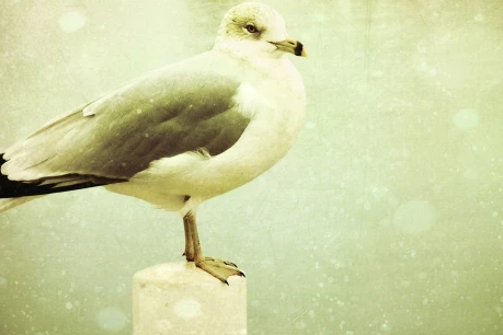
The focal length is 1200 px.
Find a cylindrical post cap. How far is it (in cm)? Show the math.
Location: (187, 309)
Opposite edges: (133, 302), (246, 315)
Apparent size = sqrt((246 - 133)^2 + (315 - 302)^2) = 114 px
True size: about 11.6 cm
Depth = focal length * true size / apparent size = 1200 * 11.6 / 114 = 122.1 cm
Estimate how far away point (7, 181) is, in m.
1.28
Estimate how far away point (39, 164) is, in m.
1.30
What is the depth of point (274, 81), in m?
1.31
